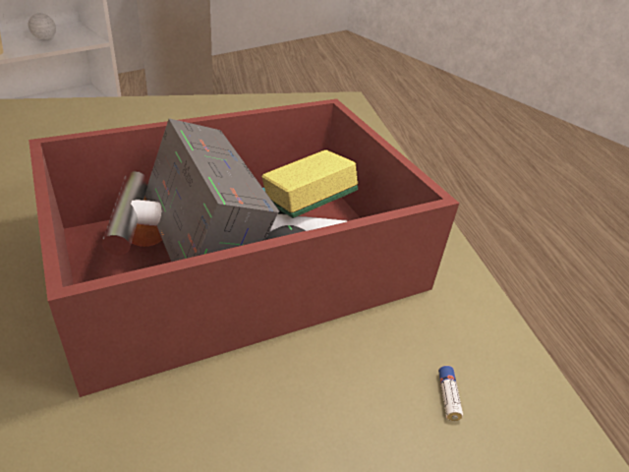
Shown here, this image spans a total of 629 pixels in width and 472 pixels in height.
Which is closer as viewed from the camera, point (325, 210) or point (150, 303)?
point (150, 303)

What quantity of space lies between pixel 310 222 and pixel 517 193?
207.3 cm

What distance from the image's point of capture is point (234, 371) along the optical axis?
483 millimetres

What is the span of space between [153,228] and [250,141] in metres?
0.174

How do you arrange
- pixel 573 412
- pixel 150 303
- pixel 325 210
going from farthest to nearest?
pixel 325 210 > pixel 573 412 > pixel 150 303

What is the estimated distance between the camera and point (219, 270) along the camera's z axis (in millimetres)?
431

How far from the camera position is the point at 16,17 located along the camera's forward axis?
4.554ft

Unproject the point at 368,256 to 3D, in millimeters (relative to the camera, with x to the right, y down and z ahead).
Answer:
(52, 20, 508)

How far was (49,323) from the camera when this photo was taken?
50.7 centimetres

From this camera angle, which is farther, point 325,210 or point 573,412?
point 325,210

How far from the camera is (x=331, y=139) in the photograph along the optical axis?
71.4cm

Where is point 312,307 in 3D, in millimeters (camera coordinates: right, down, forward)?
(-3, 71, 517)

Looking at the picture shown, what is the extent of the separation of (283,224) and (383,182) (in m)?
0.140

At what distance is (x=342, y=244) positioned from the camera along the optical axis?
18.92 inches

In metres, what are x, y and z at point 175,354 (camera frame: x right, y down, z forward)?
(-0.127, 0.108, 0.468)

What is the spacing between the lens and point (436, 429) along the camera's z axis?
456mm

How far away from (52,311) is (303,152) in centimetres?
41.6

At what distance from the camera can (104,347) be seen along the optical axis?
42.4 cm

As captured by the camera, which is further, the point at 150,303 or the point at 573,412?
the point at 573,412

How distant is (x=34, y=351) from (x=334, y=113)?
45.1 cm

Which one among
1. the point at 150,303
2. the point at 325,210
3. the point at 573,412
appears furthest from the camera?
the point at 325,210

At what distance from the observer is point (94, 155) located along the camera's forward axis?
1.910 ft

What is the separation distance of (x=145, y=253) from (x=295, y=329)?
0.672ft
